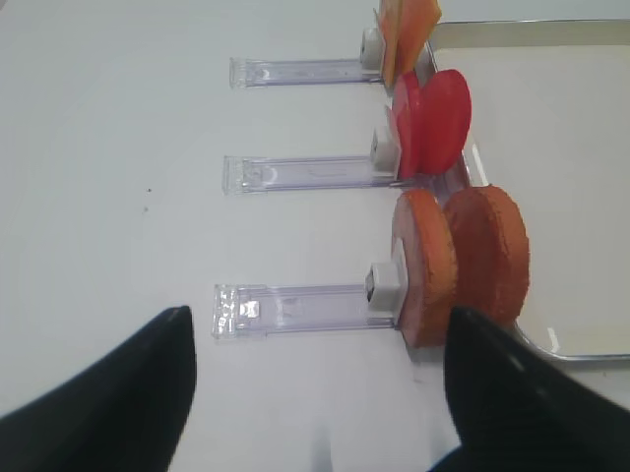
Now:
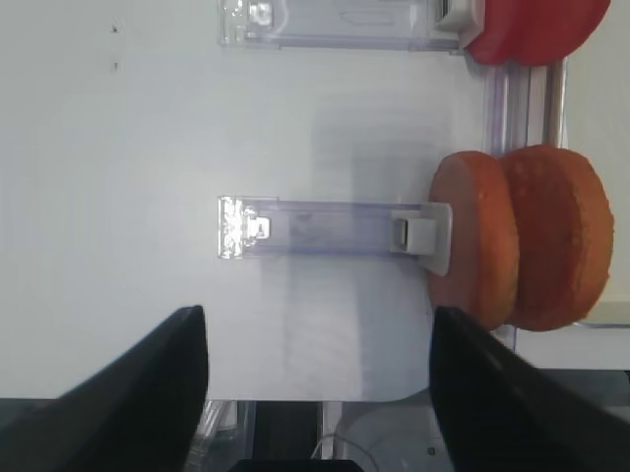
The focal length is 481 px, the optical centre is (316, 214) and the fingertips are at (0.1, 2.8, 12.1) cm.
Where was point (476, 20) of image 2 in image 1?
[397, 144]
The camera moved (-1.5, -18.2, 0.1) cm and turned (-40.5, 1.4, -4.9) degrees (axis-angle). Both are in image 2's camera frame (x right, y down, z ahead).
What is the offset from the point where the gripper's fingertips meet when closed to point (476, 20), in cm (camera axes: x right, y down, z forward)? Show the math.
In image 1: (397, 144)
Lens distortion: small
With the camera's turn undone = (397, 144) rotated by (40.5, -1.4, 4.9) degrees = (449, -319)
Disparity in y = -319 − 20 = -339 px
Pixels from centre = -319 − 214 = -533 px
Depth = (focal length × move down − pixels from centre × move ahead) / disparity = (481 × (-18.2) − (-533) × 0.1) / (-339) = (-8754.2 − (-53.3)) / (-339) = -8700.9 / (-339) = 25.7 cm
Right of the camera = (x − centre x) × depth / focal length = (476 − 316) × 25.7 / 481 = 8.5 cm
Down from the camera = (y − centre y) × depth / focal length = (20 − 214) × 25.7 / 481 = -10.4 cm
Offset = (right, down, depth) − fingertips = (8.5, -10.4, 25.7) − (0.1, 2.8, 12.1) = (8.4, -13.2, 13.6) cm
Between the fingers? no
